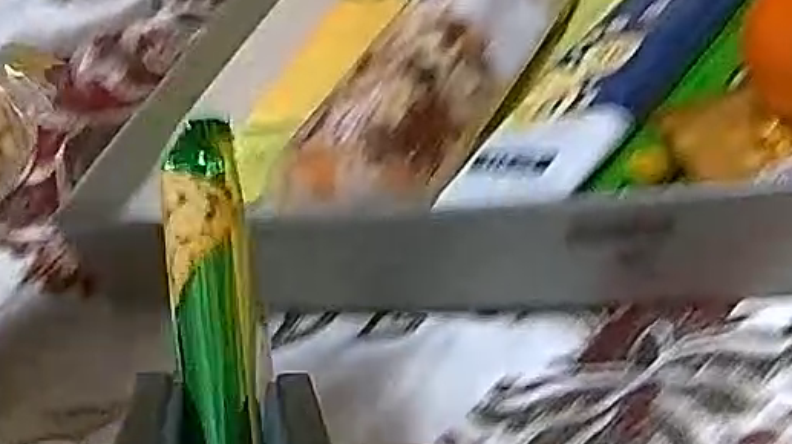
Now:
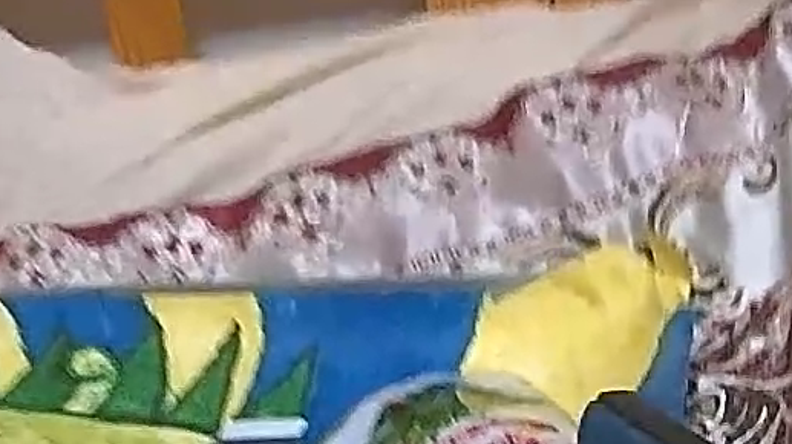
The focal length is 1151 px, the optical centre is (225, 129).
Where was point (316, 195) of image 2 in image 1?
out of view
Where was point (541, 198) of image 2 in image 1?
out of view
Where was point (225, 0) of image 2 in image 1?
out of view
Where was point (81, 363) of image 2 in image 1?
out of view
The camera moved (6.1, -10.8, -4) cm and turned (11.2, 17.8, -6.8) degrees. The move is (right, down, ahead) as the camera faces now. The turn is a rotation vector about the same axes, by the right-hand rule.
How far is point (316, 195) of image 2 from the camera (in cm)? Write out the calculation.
Match in image 1: out of view, so can't triangulate
Estimated depth ≈ 55.4 cm
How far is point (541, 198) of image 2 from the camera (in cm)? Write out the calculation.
Match in image 1: out of view, so can't triangulate
Estimated depth ≈ 50.6 cm
